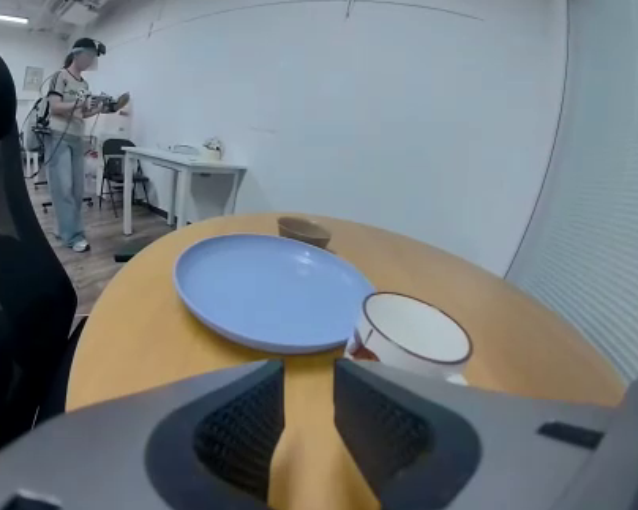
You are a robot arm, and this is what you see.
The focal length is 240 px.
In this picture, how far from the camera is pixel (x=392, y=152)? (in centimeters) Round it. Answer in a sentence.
From where the picture was taken, pixel (x=392, y=152) is about 137 centimeters away.

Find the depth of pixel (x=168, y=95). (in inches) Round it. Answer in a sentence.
The distance from the camera to pixel (x=168, y=95) is 73 inches.

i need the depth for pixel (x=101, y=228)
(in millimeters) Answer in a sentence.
Pixel (x=101, y=228) lies at roughly 1662 millimeters from the camera.

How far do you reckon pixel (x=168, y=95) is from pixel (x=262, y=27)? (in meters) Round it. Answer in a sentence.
Measured point to point, pixel (x=168, y=95) and pixel (x=262, y=27) are 1.20 meters apart.

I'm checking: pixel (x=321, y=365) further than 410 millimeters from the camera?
No.

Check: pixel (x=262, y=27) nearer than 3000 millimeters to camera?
Yes.

